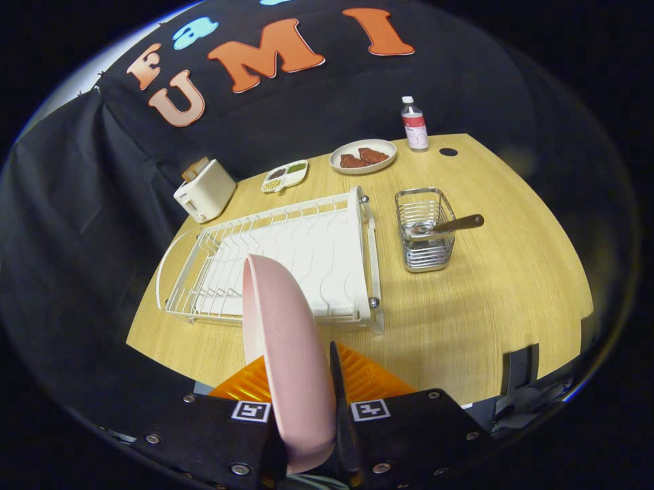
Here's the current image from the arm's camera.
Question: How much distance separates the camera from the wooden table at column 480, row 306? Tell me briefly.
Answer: The wooden table at column 480, row 306 is at a depth of 24.6 cm.

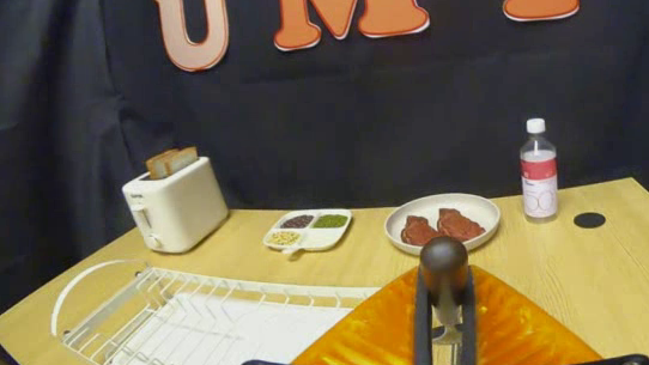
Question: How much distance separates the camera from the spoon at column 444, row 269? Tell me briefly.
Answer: The spoon at column 444, row 269 is at a depth of 11.5 cm.

